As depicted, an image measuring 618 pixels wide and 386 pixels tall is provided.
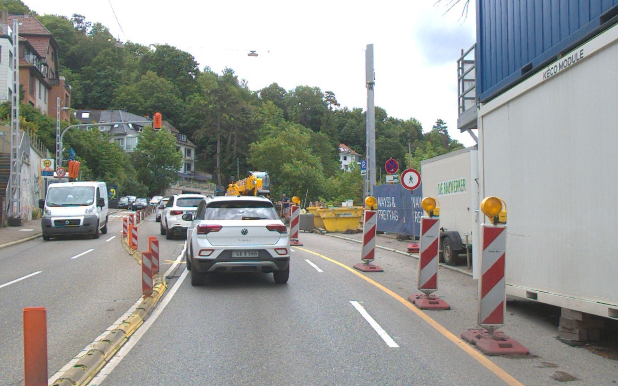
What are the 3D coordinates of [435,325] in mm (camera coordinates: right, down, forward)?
(1526, 1525, 7813)

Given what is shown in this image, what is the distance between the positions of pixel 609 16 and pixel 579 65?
0.67 meters

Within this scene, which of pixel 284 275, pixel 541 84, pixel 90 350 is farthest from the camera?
pixel 284 275

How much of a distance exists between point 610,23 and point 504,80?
9.36ft

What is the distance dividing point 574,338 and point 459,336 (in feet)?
4.10

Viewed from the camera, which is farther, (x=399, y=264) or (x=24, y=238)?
(x=24, y=238)

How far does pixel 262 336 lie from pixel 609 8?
492cm

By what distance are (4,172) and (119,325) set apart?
29.1 meters

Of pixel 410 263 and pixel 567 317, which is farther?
pixel 410 263

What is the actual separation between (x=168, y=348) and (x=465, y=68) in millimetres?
7388

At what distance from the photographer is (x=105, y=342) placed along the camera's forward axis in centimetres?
646

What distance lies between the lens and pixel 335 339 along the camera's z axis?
7.23 metres

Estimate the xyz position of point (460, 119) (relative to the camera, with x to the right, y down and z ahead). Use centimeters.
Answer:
(269, -124, 1153)

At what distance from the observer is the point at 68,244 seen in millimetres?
22807

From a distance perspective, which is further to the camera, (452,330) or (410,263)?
(410,263)

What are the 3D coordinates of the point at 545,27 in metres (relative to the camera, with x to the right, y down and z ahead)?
(2.93, -1.96, 8.06)

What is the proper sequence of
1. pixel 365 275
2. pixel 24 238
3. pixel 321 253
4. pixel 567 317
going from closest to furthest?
pixel 567 317, pixel 365 275, pixel 321 253, pixel 24 238

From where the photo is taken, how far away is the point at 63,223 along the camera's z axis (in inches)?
981

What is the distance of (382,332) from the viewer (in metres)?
7.49

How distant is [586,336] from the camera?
23.0 ft

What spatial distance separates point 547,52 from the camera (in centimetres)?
788

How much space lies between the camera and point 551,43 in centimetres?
787

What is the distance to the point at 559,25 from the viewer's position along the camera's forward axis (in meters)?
7.66
